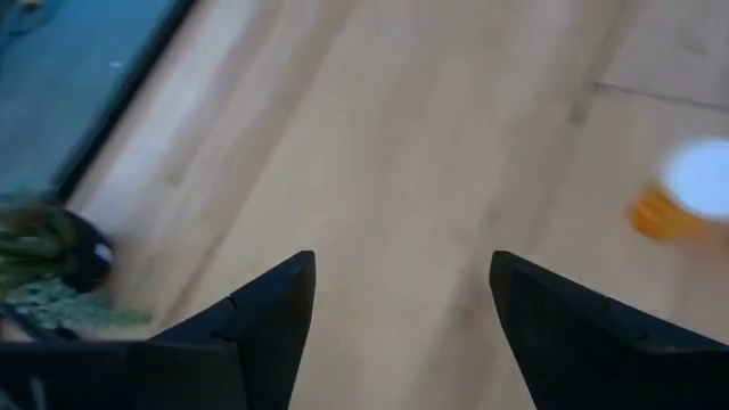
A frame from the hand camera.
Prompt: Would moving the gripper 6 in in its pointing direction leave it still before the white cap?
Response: nope

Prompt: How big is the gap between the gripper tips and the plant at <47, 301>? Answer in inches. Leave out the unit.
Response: 15.6

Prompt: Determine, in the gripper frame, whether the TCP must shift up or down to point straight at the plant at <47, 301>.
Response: down

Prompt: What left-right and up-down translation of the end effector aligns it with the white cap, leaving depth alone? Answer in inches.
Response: 6.5 to the right, then 0.2 up

